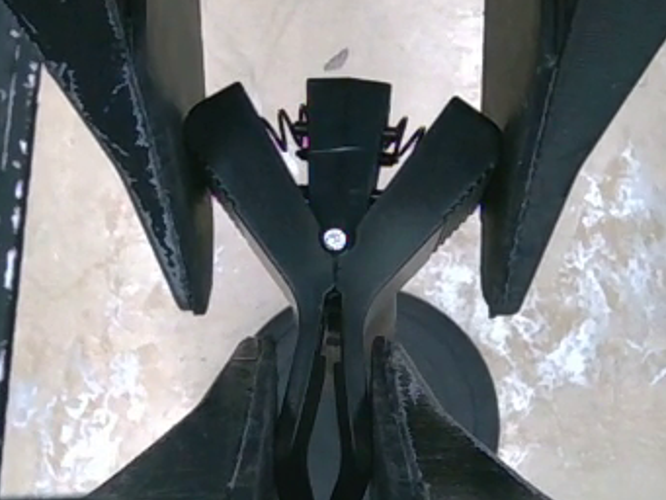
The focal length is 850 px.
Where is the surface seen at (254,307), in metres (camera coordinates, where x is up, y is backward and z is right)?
(-0.025, -0.365, -0.034)

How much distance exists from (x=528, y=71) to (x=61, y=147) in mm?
314

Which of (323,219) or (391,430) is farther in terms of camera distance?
(323,219)

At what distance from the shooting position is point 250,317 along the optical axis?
0.36 metres

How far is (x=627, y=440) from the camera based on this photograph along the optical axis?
1.114 feet

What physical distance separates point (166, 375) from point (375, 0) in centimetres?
19.6

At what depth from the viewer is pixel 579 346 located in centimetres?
35.0

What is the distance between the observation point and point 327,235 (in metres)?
0.14

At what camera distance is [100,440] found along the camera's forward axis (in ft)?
1.17

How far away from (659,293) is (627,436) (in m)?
0.06

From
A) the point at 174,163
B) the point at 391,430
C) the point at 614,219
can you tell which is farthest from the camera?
the point at 614,219

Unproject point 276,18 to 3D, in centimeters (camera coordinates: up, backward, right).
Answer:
(10.8, -39.9, -2.7)

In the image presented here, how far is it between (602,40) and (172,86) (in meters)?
0.06

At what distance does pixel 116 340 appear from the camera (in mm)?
367

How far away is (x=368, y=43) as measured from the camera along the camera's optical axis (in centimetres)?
39.2

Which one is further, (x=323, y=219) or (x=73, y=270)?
(x=73, y=270)

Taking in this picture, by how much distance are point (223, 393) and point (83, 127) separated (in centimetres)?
30.4

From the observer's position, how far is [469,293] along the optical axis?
36.0cm

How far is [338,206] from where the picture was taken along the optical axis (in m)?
0.14

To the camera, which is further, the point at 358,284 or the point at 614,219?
the point at 614,219

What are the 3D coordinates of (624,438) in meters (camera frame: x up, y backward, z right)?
(-0.076, -0.340, 0.117)

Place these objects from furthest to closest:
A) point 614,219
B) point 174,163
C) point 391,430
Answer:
point 614,219 > point 174,163 > point 391,430

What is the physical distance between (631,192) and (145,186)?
0.28 meters
